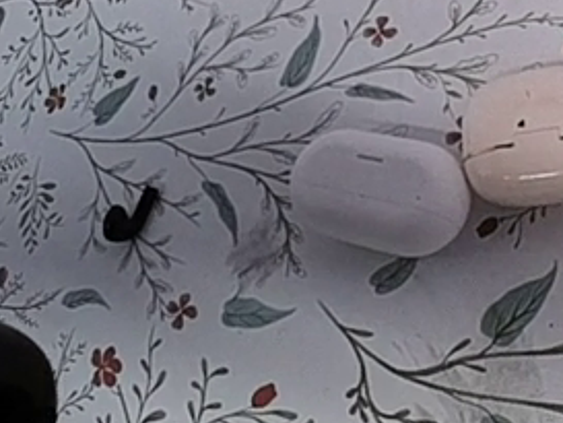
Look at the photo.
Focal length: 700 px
I'd like to know the distance between the spot at pixel (71, 157) and the spot at pixel (326, 197). Use inches. Answer: About 6.7 inches
Of the spot at pixel (330, 320) and the spot at pixel (357, 15), is the latter farther from the camera? Answer: Yes
Kindly provide the distance between the spot at pixel (227, 250) and the spot at pixel (120, 318). Use inches. Answer: About 2.4 inches
Out of the spot at pixel (326, 197) and the spot at pixel (71, 157), which is closer in? Answer: The spot at pixel (326, 197)
If I'm looking through this camera, how far away is the spot at pixel (120, 318)? Use inches. Answer: About 11.9 inches
I'm wondering how far the spot at pixel (330, 320) is from the spot at pixel (62, 399). Use inches. Answer: About 5.4 inches
distance camera the spot at pixel (227, 250)
Use inches. Answer: About 11.1 inches
